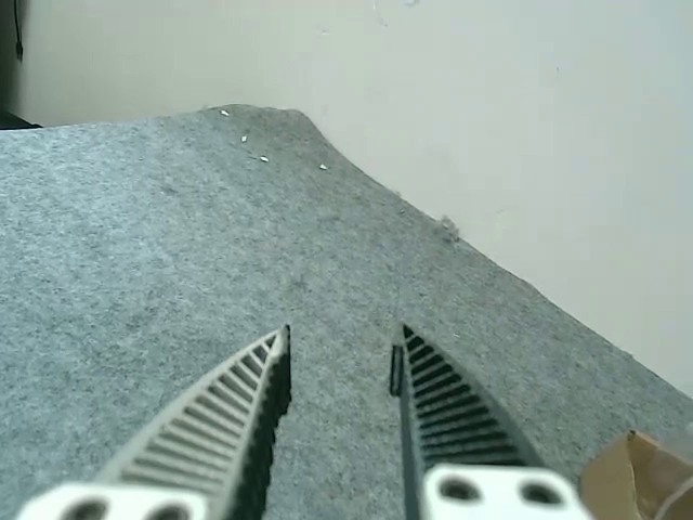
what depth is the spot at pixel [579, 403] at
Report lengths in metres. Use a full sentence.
From the lens, the spot at pixel [579, 403] is about 0.337 metres away.

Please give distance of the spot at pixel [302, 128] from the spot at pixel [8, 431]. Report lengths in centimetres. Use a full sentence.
Between the spot at pixel [302, 128] and the spot at pixel [8, 431], the distance is 35.6 centimetres.

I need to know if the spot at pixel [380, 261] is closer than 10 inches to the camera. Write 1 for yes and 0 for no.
0

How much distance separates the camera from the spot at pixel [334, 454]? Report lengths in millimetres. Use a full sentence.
Seen from the camera, the spot at pixel [334, 454] lies at a depth of 247 millimetres.

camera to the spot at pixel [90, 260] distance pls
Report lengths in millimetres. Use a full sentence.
The spot at pixel [90, 260] appears at a camera distance of 280 millimetres.

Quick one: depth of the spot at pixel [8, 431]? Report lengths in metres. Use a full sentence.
The spot at pixel [8, 431] lies at roughly 0.204 metres from the camera.

